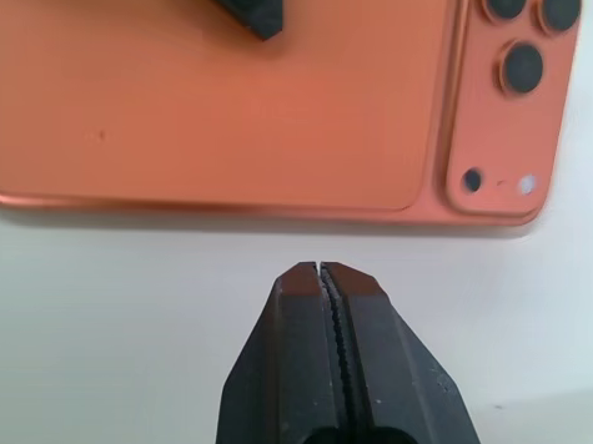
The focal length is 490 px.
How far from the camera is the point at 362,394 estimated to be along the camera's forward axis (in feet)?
0.200

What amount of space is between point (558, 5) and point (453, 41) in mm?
40

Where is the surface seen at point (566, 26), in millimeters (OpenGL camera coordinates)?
(88, 64, -167)

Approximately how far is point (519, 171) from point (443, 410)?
13.0cm

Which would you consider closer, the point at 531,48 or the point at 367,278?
the point at 367,278

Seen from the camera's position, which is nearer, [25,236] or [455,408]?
[455,408]

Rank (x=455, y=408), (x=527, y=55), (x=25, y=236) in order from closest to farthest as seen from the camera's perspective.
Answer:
(x=455, y=408), (x=25, y=236), (x=527, y=55)

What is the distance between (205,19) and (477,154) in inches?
3.76

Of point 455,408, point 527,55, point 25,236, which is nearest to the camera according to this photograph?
point 455,408

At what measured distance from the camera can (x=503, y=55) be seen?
16.0 centimetres

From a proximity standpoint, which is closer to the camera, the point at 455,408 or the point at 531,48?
the point at 455,408

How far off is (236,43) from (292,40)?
0.050ft

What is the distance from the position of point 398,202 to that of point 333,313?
0.284 ft

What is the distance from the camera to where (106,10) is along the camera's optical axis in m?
0.113

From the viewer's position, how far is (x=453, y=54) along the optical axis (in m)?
0.156

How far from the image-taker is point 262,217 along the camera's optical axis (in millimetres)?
138

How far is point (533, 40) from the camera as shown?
0.164 meters

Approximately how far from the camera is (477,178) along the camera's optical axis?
0.540 feet

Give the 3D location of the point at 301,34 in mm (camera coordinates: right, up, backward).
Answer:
(1, 49, -131)

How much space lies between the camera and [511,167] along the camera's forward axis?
0.169 meters

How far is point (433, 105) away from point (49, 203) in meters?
0.114

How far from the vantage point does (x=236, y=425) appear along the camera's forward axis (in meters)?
0.060

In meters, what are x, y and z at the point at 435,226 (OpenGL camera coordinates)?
(0.049, -0.002, -0.176)
